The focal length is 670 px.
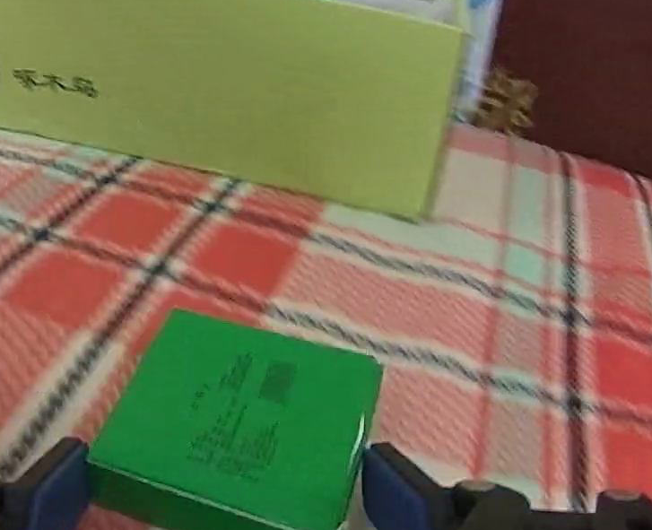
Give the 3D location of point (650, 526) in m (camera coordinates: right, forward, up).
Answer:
(0.046, 0.080, -0.035)

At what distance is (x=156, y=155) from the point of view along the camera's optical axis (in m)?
0.29

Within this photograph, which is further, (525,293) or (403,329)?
(525,293)

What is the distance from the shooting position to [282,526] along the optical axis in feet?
0.40

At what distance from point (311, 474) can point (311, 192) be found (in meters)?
0.17

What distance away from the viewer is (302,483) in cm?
12.9

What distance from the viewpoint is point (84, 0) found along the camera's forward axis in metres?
0.26

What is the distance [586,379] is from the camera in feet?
0.74

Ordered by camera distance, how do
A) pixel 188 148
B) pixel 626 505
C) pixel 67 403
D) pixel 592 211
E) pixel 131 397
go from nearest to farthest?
pixel 626 505
pixel 131 397
pixel 67 403
pixel 188 148
pixel 592 211

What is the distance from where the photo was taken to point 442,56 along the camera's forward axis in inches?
9.58

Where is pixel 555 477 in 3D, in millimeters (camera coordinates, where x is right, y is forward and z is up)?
(70, 185, -62)

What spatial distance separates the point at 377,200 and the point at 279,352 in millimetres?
143

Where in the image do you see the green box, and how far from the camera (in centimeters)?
[241,419], 13.9 centimeters

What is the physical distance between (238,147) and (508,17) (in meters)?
0.20

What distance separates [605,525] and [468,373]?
0.452ft

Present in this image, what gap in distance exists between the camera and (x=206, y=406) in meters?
0.14

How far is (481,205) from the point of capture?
311 mm

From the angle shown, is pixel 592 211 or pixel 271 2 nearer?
pixel 271 2
